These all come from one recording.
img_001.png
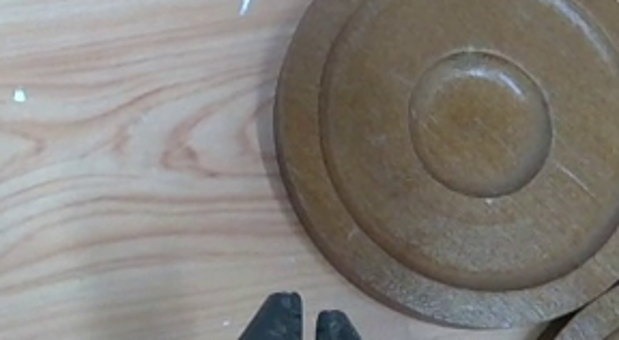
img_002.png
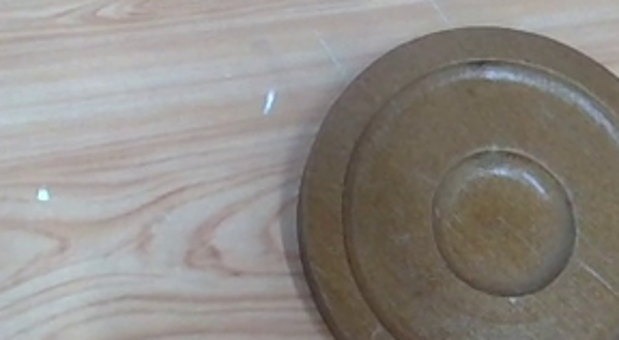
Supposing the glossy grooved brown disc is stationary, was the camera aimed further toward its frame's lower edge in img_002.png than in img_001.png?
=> No
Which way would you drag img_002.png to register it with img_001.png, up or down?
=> Up
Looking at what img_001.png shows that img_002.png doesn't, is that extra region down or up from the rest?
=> Down
